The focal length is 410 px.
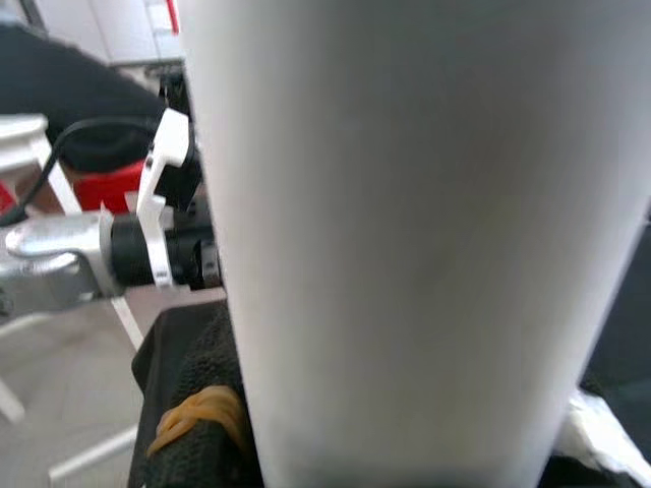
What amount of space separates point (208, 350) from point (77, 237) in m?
0.23

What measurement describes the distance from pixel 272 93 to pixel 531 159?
1.28 inches

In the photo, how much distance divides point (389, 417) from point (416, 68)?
47 millimetres

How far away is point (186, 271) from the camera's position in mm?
286

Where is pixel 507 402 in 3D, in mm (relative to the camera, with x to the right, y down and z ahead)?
(26, 23, 59)

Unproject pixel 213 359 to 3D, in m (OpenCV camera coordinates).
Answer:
(-0.020, 0.021, 0.074)

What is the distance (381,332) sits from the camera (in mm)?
56

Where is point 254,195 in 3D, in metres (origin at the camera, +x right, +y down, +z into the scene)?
(-0.010, -0.006, 0.056)

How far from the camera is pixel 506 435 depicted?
62mm

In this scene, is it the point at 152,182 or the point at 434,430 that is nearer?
the point at 434,430

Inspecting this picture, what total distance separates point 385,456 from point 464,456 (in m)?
0.01

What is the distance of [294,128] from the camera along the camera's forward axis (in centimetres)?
5.1

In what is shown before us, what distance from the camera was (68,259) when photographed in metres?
0.26

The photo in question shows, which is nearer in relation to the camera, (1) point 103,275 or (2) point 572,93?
(2) point 572,93

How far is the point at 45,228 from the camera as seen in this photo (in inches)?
10.42

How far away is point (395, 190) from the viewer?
0.05 metres

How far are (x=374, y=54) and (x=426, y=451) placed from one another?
0.06 meters

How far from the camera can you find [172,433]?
0.07 metres

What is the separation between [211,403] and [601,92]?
0.07m

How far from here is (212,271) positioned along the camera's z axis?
289mm
